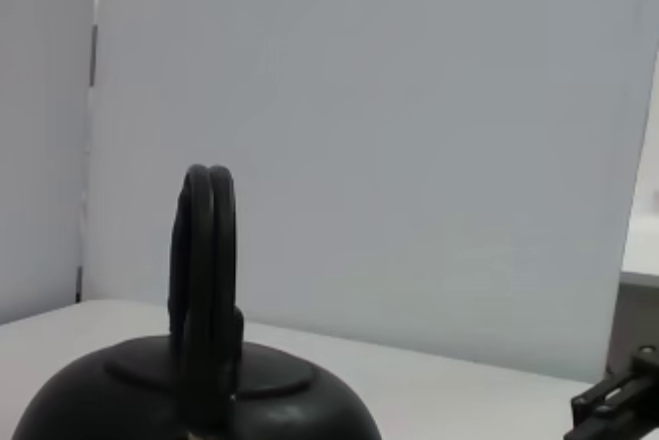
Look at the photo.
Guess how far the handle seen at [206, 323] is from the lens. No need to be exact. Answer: roughly 15 inches
